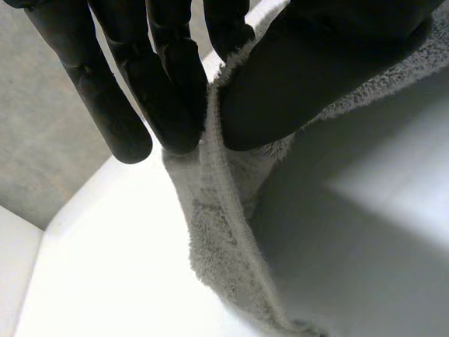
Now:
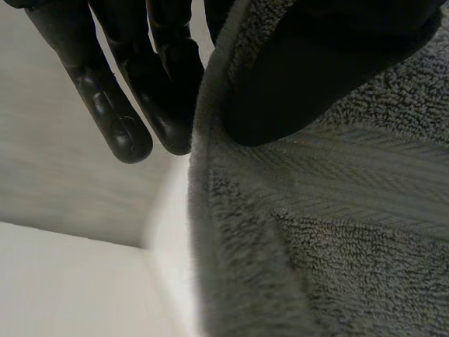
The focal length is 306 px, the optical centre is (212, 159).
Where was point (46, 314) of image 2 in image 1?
out of view
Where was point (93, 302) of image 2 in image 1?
out of view
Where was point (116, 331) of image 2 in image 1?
out of view
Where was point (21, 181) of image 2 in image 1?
out of view
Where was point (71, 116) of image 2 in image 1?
[4, 59]
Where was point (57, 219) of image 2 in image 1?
out of view
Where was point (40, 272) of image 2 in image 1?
out of view
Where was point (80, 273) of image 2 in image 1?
out of view
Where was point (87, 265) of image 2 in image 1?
out of view
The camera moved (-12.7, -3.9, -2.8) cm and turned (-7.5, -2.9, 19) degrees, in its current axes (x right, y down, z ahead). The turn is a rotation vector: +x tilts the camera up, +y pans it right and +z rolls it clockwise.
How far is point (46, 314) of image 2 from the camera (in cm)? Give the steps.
Match in image 1: out of view, so can't triangulate
Estimated depth ~ 41.0 cm
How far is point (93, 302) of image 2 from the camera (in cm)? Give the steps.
Match in image 1: out of view, so can't triangulate
Estimated depth ~ 46.0 cm
